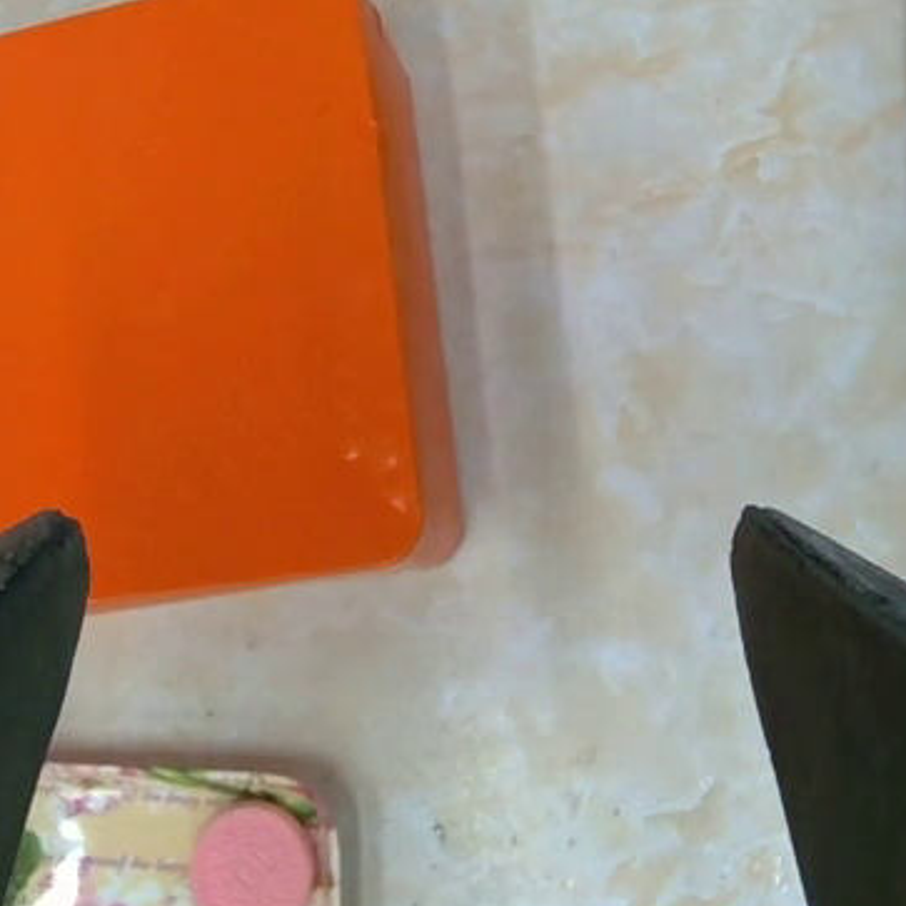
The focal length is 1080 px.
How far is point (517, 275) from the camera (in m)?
0.401
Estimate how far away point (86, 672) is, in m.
0.404
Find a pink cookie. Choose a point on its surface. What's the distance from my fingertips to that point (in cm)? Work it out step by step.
Where the fingertips would meet: pixel (408, 533), depth ≈ 14.9 cm
Pink cookie: pixel (255, 869), depth ≈ 36.9 cm
Ahead = object depth − fingertip depth = 36.9 − 14.9 = 22.0 cm
Right of the fingertips ≈ -5.8 cm
Down from the fingertips ≈ 14.6 cm
Straight-line distance = √(ahead² + right² + down²) = √(22.0² + (-5.8)² + 14.6²) = 27.0 cm
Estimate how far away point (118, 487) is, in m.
0.338
